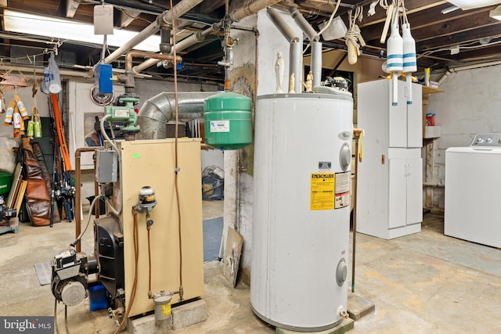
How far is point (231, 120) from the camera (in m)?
2.074
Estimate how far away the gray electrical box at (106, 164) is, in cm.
195.4
